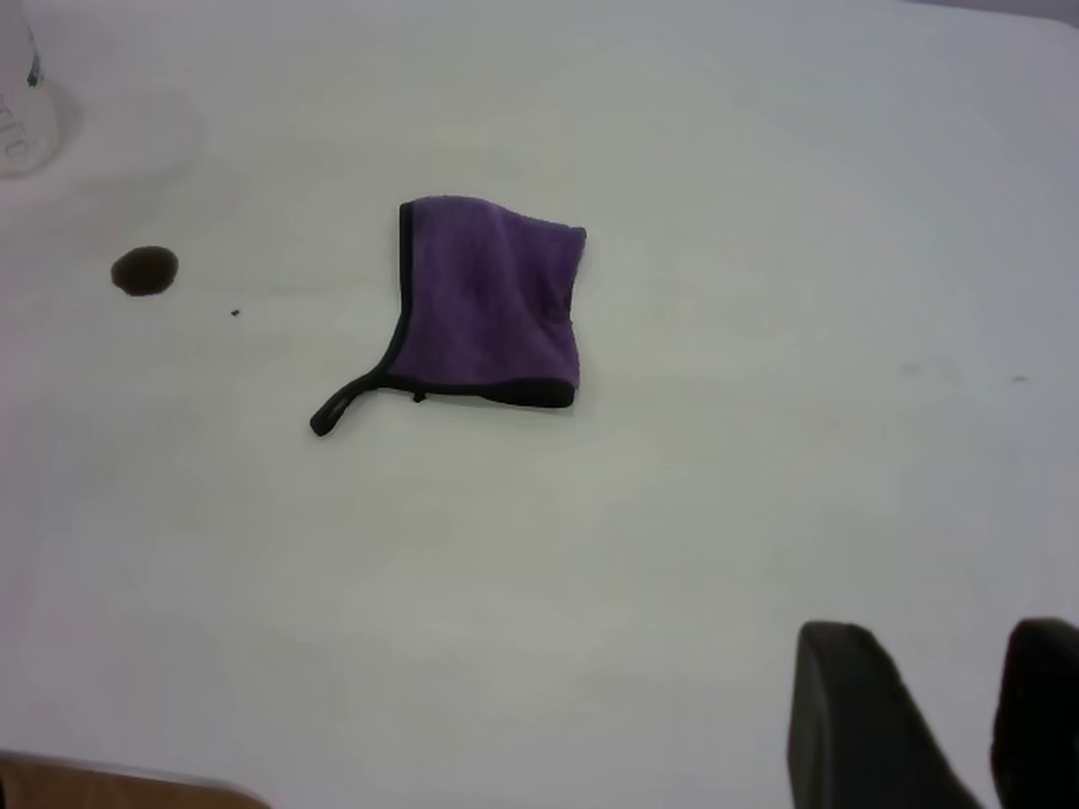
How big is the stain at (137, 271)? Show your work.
Real size ≈ 3.6 cm
Opposite edges: (112, 271), (176, 271)
Size in pixels = 176 − 112 = 64 px
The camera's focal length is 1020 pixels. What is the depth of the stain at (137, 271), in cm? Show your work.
Depth = focal length × real size / size in pixels = 1020 × 3.6 / 64 = 57.4 cm
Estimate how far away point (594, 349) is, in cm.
56.7
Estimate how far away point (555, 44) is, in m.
0.698
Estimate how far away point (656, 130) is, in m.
0.658
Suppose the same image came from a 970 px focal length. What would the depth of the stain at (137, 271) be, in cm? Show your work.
Depth = focal length × real size / size in pixels = 970 × 3.6 / 64 = 54.6 cm
